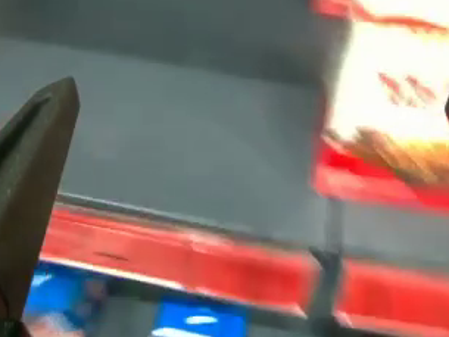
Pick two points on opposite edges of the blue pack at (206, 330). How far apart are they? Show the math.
Real span ≈ 9.9 cm
Endpoints: (153, 330), (245, 330)
Span in the image = 245 - 153 = 92 px
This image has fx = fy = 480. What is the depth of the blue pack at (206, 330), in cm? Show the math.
Distance from the camera = focal length · real span / span in the image = 480 · 9.9 / 92 = 51.7 cm
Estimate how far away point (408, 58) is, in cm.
23.6
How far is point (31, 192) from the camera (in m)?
0.093
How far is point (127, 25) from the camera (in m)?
0.413
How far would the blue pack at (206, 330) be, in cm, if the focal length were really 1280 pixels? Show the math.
Distance from the camera = focal length · real span / span in the image = 1280 · 9.9 / 92 = 137.7 cm
